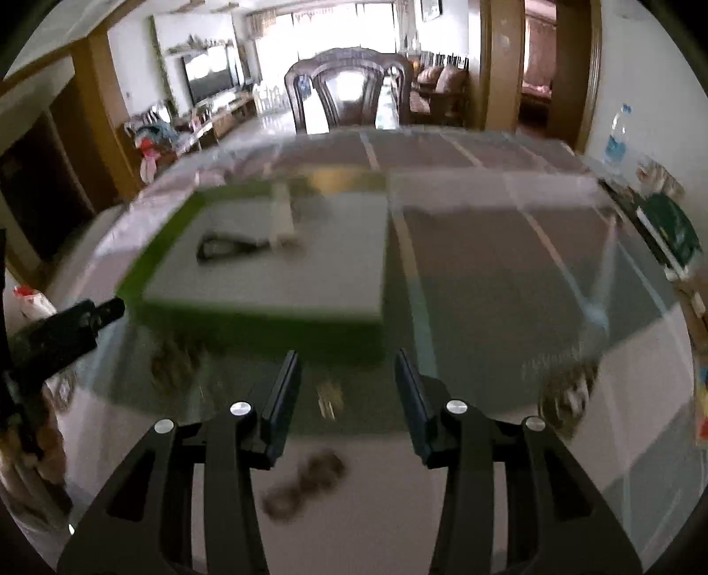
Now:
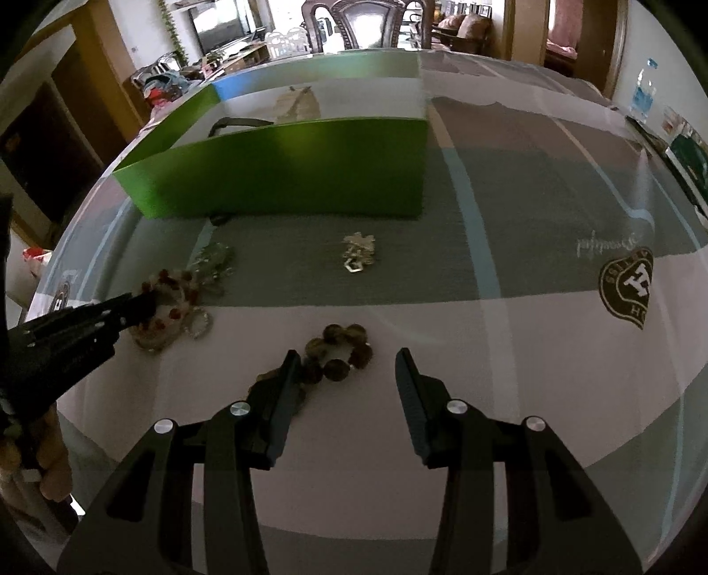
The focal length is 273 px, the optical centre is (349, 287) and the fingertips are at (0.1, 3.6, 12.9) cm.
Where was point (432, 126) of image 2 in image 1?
[400, 247]
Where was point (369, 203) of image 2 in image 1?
[337, 355]
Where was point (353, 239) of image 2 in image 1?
[325, 391]
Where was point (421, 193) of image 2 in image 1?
[381, 345]
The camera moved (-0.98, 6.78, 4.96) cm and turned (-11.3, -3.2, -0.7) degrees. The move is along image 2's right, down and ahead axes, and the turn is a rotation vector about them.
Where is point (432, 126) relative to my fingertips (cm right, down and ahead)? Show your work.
Same point in image 1: (400, 247)
Lens distortion: too large to triangulate
Depth by eye ≈ 24.3 cm
Right of the camera ≈ 8.8 cm
Down from the camera ≈ -17.1 cm
From the fingertips = (right, down, depth) - fingertips = (8.8, -17.1, 24.3) - (0.1, 3.6, 12.9) = (8.7, -20.7, 11.4) cm
Between the fingers? no
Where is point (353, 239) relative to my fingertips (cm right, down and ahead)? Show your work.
Same point in image 1: (325, 391)
Lens distortion: small
With the camera's turn undone = (325, 391) rotated by (11.3, 3.2, 0.7) degrees = (340, 333)
Disparity in y = 333 - 239 = 94 px
Pixels from centre = 333 - 287 = 46 px
Depth = (focal length · move down - pixels from centre · move ahead) / disparity = (273 · 6.78 - 46 · 4.96) / 94 = (1850.94 - 228.16) / 94 = 1622.78 / 94 = 17.3 cm
Right of the camera = (x - centre x) · depth / focal length = (353 - 349) · 17.3 / 273 = 0.3 cm
Down from the camera = (y - centre y) · depth / focal length = (239 - 287) · 17.3 / 273 = -3.0 cm
From the fingertips = (right, down, depth) - fingertips = (0.3, -3.0, 17.3) - (0.1, 3.6, 12.9) = (0.2, -6.6, 4.4) cm
Between the fingers? no
